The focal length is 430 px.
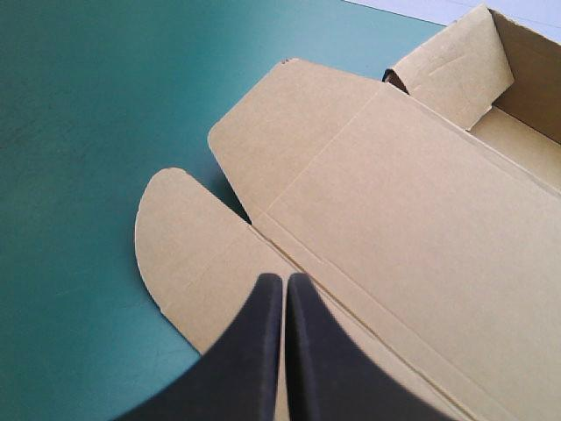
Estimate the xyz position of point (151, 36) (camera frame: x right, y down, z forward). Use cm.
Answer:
(-15.7, -18.9, 53.6)

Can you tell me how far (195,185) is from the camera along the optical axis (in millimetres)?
380

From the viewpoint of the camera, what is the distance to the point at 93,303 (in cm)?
34.1

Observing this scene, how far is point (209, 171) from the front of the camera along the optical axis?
0.430 meters

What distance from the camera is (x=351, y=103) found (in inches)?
15.47

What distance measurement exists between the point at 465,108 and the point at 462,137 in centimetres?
11.0

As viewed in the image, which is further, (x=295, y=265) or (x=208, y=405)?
(x=295, y=265)

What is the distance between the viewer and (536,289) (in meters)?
0.322

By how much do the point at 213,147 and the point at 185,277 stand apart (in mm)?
122

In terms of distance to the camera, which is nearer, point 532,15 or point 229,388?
point 229,388

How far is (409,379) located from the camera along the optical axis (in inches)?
12.27

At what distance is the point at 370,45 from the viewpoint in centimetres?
58.5

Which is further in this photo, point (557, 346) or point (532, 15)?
point (532, 15)

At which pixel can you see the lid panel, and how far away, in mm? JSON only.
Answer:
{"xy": [394, 202], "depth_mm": 358}

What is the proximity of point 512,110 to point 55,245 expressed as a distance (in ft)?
1.703

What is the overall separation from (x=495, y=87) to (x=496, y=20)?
0.070 m

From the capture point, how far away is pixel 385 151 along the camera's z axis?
14.70 inches

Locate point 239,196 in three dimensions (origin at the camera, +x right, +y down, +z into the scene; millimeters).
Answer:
(-35, 5, 380)
